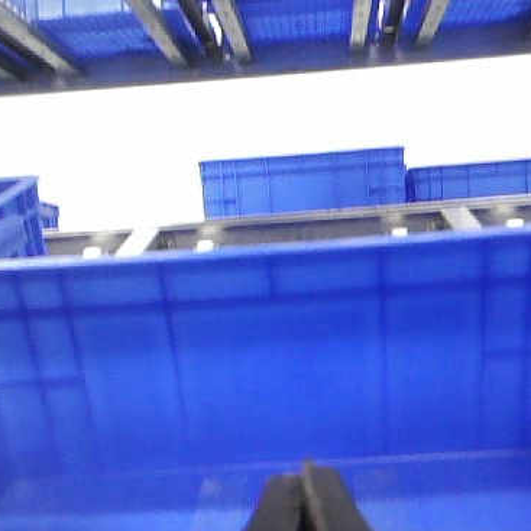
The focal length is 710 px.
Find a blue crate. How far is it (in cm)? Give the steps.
Location: (362, 177)
Edges: (203, 190), (403, 175)
Size in the image = √((403 − 203)² + (190 − 175)²) = 201 px
Real size ≈ 42.7 cm
Depth = focal length × real size ÷ size in the image = 710 × 42.7 ÷ 201 = 150.8 cm
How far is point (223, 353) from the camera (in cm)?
47.2
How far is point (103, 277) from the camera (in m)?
0.454
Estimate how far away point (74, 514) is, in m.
0.476
